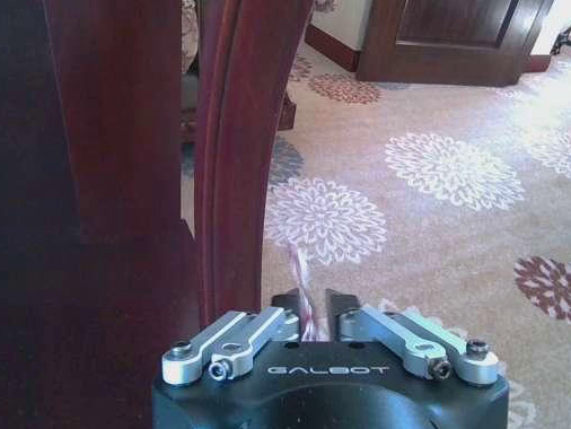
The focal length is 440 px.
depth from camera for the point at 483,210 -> 1.212 metres
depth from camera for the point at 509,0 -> 1.841 metres
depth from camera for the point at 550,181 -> 1.402 metres
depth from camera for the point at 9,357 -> 0.606 metres
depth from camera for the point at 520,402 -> 0.762 metres
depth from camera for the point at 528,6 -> 1.880 metres
